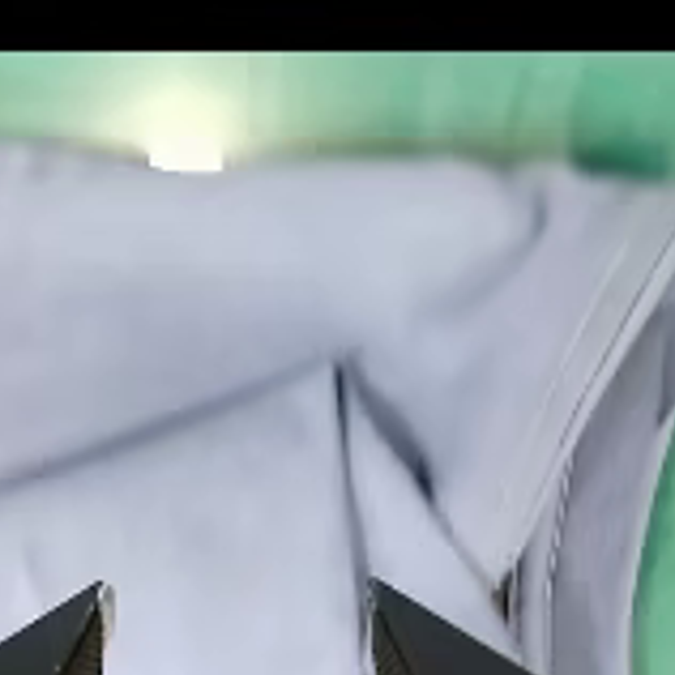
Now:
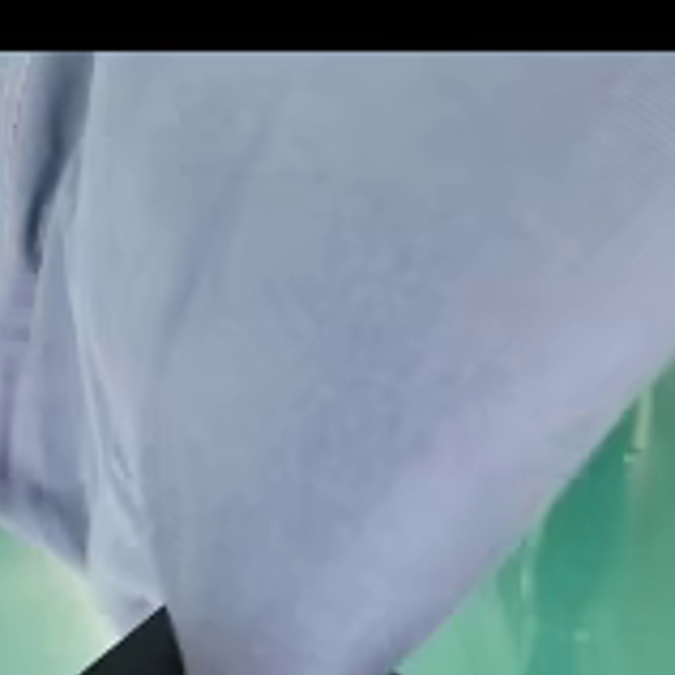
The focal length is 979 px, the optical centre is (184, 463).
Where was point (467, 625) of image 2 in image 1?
out of view
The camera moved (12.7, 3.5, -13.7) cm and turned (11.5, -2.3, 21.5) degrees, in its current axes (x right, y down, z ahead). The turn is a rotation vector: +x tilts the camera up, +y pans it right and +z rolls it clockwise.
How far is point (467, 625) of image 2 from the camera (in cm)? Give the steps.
Same point in image 1: out of view, so can't triangulate
Estimated depth ≈ 38.0 cm
